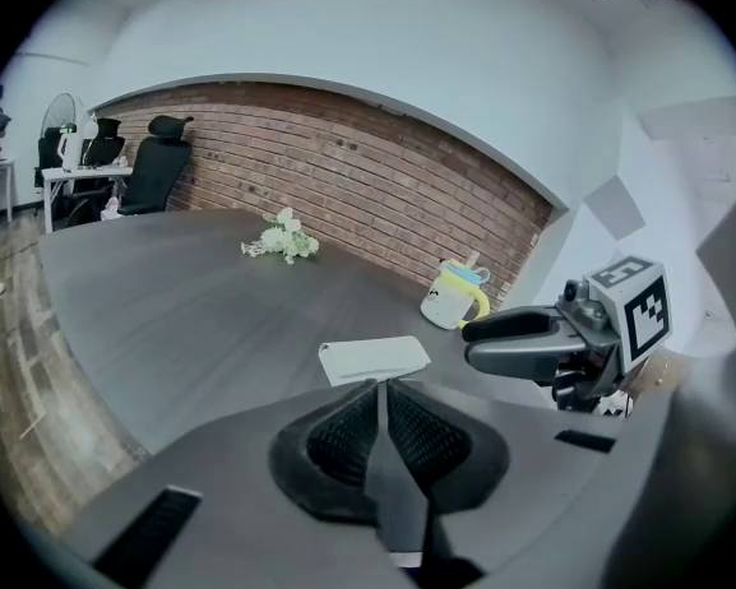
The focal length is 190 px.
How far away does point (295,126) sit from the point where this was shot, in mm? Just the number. 729
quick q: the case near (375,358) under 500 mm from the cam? Yep.
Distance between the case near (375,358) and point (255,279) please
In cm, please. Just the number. 26.9
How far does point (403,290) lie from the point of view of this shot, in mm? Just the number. 636
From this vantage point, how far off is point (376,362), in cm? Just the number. 24.0
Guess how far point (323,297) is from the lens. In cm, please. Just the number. 38.9
